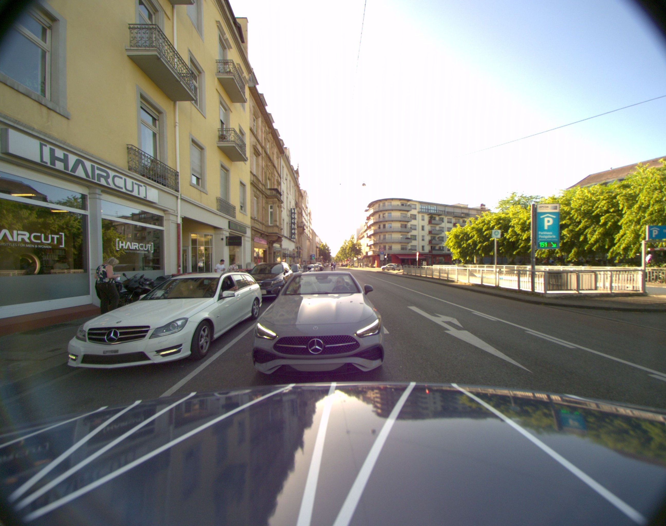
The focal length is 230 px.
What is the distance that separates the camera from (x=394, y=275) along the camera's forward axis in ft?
94.6

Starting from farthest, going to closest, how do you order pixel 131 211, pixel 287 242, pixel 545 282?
pixel 287 242 > pixel 545 282 > pixel 131 211

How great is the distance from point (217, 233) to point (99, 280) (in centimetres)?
863

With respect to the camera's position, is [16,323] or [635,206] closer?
[16,323]

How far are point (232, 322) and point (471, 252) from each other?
3292 cm

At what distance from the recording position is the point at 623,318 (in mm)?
6870

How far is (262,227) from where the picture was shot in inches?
878

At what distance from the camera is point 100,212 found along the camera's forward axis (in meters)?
7.00

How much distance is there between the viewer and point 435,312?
762cm

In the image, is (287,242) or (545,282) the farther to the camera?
(287,242)

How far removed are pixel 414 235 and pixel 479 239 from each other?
3513cm

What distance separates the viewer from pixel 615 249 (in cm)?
1579

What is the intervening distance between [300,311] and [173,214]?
929 cm

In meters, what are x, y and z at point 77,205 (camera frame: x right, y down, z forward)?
(-7.13, -1.68, 6.51)

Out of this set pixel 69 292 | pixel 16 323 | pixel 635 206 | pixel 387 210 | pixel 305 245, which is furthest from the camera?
pixel 387 210

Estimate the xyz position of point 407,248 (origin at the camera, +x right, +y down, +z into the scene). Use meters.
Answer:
(19.58, -4.64, 62.82)

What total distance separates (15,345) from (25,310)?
100cm

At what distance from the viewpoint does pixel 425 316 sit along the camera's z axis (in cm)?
716

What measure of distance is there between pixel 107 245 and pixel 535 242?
46.2 m

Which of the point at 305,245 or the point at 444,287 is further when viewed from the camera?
the point at 305,245

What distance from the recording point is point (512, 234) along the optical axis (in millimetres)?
25041

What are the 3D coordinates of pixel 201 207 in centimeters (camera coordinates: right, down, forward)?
(-668, -290, 1176)

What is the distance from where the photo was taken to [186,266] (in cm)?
1333
